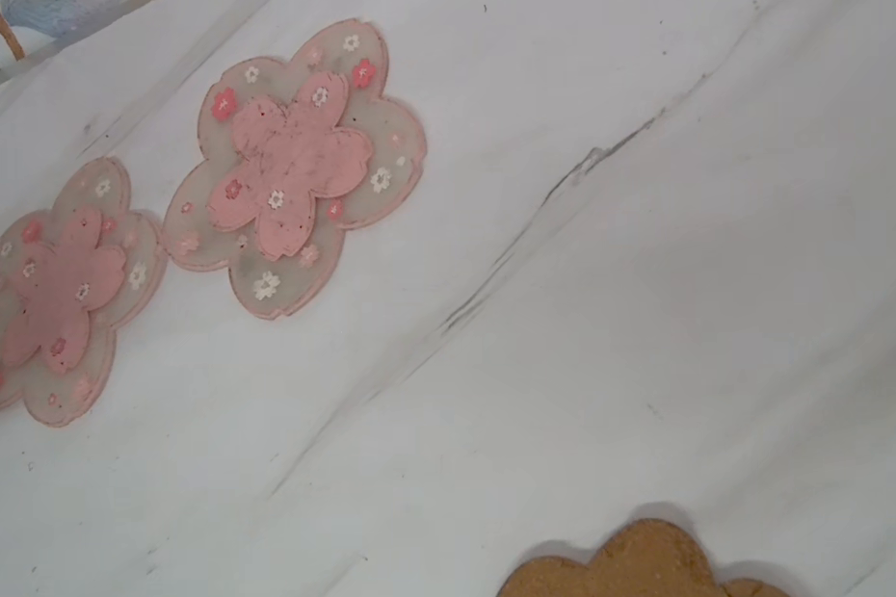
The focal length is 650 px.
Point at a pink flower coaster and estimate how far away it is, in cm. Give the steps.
Pixel: (315, 153)
Endpoints: (190, 269), (386, 59)
Size in pixels = √((386 − 190)² + (269 − 59)²) = 287 px
True size ≈ 14.4 cm
Depth = focal length × true size ÷ size in pixels = 650 × 14.4 ÷ 287 = 32.6 cm
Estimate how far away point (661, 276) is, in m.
0.241
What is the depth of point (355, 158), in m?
0.316
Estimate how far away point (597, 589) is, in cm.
21.5
